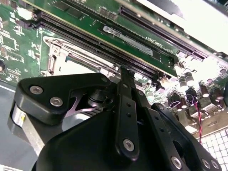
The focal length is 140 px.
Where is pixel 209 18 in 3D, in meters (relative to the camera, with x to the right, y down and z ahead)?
(0.036, -0.025, 0.053)

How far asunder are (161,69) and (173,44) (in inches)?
1.07

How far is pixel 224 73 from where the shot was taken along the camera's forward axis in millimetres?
145

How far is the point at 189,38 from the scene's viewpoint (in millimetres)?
58

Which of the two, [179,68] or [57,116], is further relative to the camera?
[179,68]

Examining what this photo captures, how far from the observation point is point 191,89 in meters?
0.166

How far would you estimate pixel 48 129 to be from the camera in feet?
0.226

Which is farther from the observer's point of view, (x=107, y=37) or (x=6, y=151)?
(x=6, y=151)

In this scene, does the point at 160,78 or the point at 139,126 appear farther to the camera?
the point at 160,78

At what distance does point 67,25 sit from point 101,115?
3.82 inches

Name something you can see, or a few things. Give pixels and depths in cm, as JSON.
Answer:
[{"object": "socket", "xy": [59, 57], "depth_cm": 16.0}]

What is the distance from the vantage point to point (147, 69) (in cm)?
15.3

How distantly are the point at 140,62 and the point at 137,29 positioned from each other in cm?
3.3

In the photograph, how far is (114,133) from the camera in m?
0.067

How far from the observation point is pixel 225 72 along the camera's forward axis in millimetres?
144

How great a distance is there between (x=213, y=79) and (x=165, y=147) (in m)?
0.124

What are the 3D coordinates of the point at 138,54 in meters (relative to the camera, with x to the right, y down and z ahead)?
(0.020, -0.025, 0.115)

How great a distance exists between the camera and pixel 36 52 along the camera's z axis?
171mm
